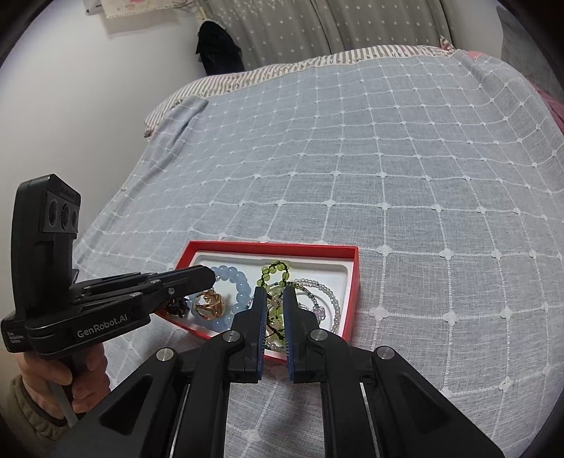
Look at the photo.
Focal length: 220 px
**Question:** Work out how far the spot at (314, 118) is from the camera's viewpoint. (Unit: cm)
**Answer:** 51.1

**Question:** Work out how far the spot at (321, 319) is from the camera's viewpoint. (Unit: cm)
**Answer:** 15.3

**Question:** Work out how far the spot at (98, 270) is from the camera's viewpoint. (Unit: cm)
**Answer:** 40.2

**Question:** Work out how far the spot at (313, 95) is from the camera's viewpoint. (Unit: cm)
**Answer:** 55.3

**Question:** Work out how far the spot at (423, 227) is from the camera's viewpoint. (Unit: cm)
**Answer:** 20.8

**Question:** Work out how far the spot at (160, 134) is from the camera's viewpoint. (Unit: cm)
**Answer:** 78.1

